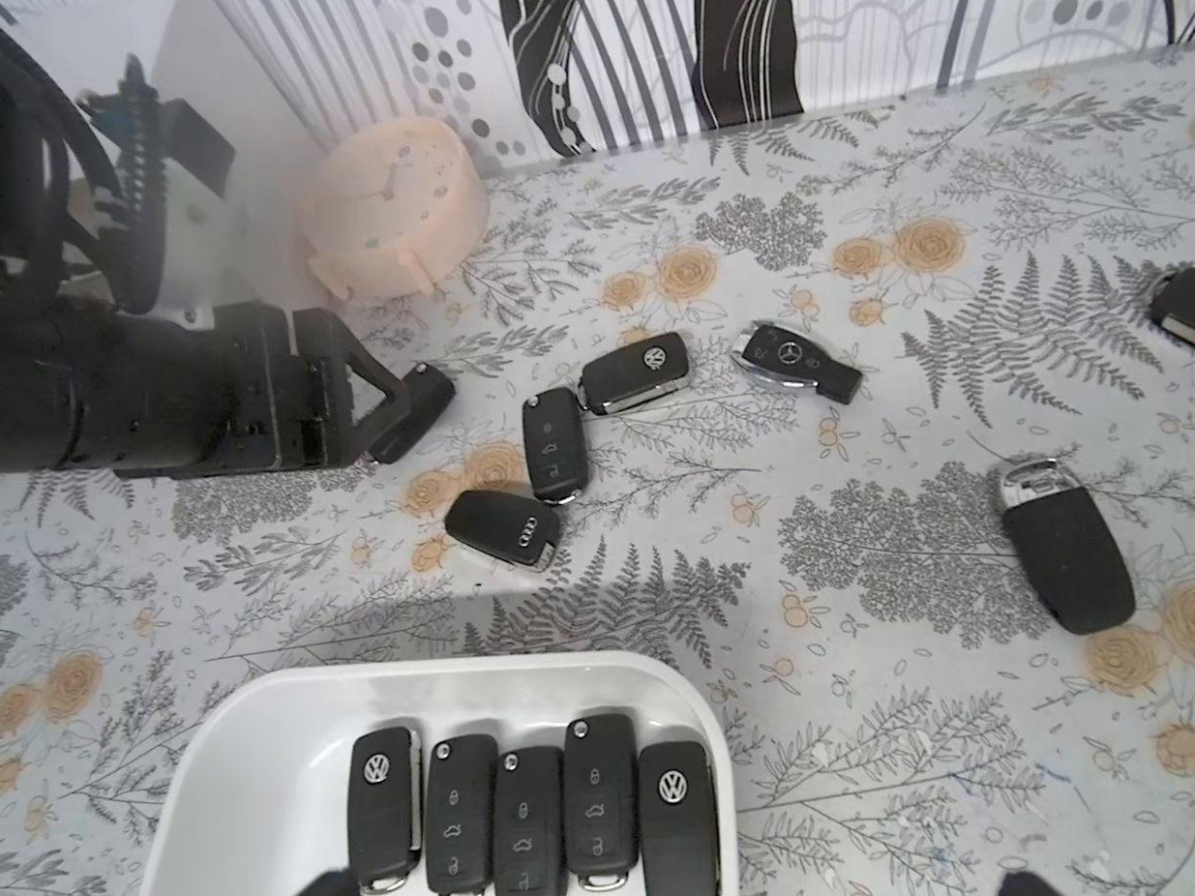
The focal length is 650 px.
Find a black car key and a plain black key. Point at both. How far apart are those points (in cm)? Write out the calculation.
Black car key: pixel (598, 745), depth ~ 30.2 cm
Plain black key: pixel (385, 758), depth ~ 32.0 cm
Offset across the image ~ 10.7 cm
Depth offset = 32.0 - 30.2 = 1.8 cm
Straight-line distance = sqrt(offset across the image**2 + depth offset**2) = sqrt(10.7**2 + 1.8**2) = 10.9 cm
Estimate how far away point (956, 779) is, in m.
0.283
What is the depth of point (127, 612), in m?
0.408
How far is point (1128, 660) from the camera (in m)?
0.287
